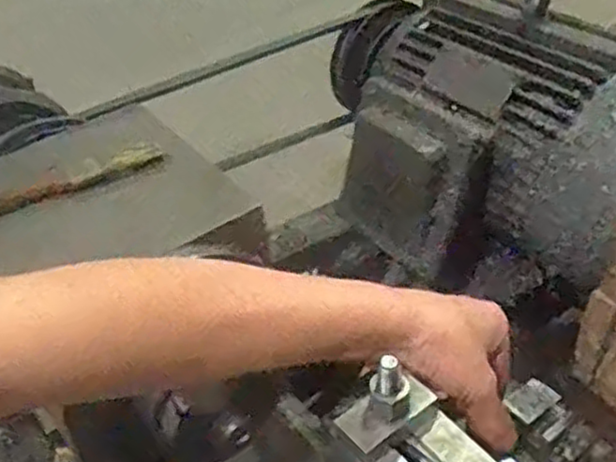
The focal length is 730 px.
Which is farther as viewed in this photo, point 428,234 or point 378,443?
point 428,234

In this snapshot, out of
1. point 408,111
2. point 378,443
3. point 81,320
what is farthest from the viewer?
point 408,111

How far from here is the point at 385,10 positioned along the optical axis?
736 mm

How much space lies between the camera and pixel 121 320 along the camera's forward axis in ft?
1.005

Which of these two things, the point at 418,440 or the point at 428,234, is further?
the point at 428,234

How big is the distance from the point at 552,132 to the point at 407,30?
0.189 meters

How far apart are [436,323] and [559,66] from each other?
10.76 inches

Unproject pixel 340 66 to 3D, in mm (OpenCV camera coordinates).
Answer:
(34, -172, 763)

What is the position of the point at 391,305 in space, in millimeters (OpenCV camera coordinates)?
(44, 40, 391)

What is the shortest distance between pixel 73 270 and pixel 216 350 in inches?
3.04

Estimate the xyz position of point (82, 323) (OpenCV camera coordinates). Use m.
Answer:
(-0.092, 0.038, 0.296)

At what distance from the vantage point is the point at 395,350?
0.398 m

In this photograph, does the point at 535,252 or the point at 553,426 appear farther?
the point at 535,252

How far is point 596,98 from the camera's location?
21.09 inches

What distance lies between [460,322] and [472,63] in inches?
10.68

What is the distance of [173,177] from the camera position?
1.585 feet

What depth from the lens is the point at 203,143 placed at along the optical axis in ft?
2.354

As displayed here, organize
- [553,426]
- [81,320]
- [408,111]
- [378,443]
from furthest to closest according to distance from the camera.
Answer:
[408,111] > [553,426] > [378,443] > [81,320]

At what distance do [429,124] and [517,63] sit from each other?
0.298 feet

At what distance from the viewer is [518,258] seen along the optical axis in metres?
0.601

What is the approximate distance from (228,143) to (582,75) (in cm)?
33.8

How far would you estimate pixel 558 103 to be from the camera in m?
0.562

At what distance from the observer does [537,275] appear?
0.609 m
